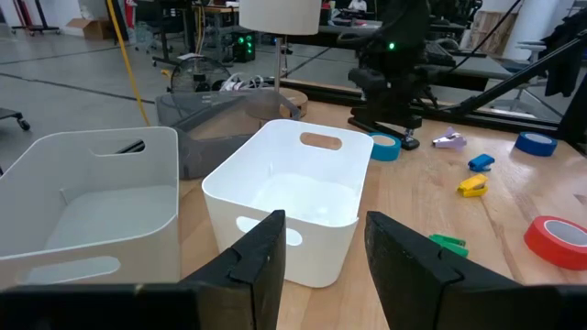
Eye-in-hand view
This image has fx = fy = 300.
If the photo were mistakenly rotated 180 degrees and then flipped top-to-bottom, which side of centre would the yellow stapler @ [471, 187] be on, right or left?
Left
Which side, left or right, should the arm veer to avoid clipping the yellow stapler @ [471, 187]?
Left
